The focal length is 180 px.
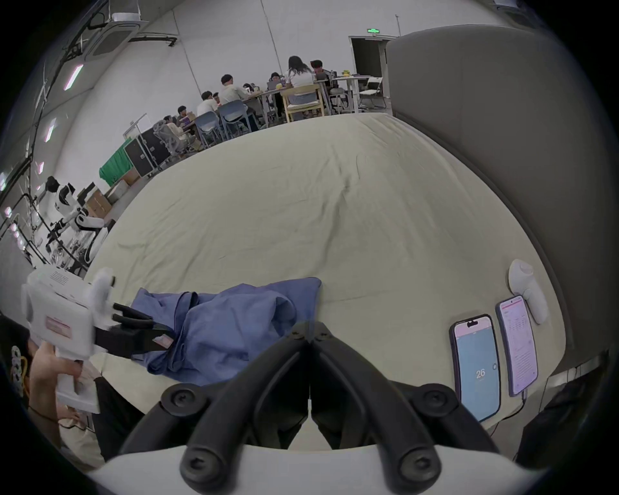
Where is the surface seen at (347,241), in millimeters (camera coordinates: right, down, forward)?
(69, -12, 327)

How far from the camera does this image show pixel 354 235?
0.333 m

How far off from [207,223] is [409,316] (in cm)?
51.1

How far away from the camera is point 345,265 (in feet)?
0.969

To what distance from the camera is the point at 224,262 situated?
35.2 cm

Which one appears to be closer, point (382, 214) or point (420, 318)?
point (420, 318)

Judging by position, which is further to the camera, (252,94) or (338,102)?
(338,102)

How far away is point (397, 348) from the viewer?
0.200 meters

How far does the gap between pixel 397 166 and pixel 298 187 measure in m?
0.299

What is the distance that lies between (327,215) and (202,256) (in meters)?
0.295

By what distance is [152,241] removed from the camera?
0.486 metres

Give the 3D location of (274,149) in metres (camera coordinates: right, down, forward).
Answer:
(-0.152, -0.431, 0.722)

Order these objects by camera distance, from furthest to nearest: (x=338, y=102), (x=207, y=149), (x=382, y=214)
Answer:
1. (x=338, y=102)
2. (x=207, y=149)
3. (x=382, y=214)

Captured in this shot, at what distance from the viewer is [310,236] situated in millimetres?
350

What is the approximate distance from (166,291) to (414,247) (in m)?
0.522

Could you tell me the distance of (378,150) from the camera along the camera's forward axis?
540 millimetres

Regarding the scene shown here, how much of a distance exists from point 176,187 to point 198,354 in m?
0.890

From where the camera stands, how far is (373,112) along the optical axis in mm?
950

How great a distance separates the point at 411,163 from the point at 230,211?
1.803 ft

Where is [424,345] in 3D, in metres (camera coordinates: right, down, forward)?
(0.155, 0.130, 0.192)

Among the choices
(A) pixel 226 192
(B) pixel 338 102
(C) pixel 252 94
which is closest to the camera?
(A) pixel 226 192

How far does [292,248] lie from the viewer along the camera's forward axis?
1.112 ft

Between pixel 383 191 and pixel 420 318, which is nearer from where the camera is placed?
pixel 420 318
